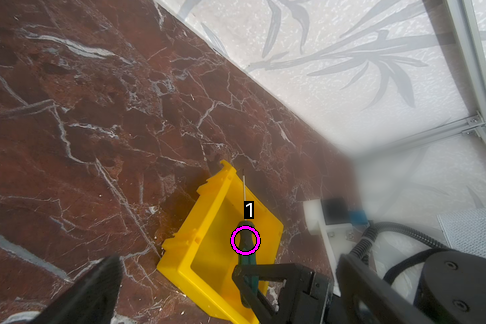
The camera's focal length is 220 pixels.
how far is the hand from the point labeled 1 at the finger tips 21.2 centimeters.
